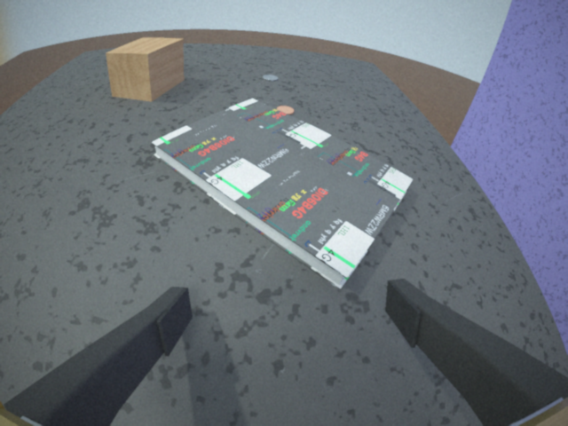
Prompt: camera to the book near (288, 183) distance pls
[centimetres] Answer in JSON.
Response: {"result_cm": 19.0}

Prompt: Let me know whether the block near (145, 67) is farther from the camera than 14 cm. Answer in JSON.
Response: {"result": true}

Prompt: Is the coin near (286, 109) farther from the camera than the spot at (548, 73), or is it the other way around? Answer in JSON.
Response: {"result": "spot at (548, 73)"}

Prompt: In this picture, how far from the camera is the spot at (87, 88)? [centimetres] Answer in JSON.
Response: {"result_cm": 30.1}

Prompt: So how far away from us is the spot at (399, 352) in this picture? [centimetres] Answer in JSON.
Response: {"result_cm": 13.0}

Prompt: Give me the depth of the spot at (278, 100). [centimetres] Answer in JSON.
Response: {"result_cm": 30.9}

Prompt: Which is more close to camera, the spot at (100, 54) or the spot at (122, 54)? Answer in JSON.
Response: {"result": "spot at (122, 54)"}

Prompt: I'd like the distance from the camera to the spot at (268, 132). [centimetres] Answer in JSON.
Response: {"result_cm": 23.2}

